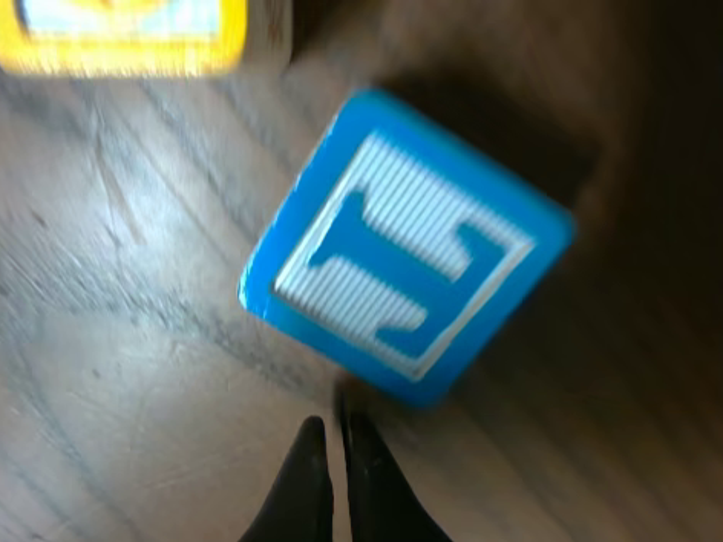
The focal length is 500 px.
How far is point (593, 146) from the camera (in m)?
0.079
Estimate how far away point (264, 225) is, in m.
0.089
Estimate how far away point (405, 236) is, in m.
0.067
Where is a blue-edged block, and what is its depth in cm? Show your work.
Pixel: (412, 244)
Endpoints: (295, 187), (505, 319)
Size in pixels = sqrt((505 - 295)^2 + (319 - 187)^2) = 248 px
Physical size ≈ 3.5 cm
Distance = focal length * physical size / size in pixels = 500 * 3.5 / 248 = 7.1 cm
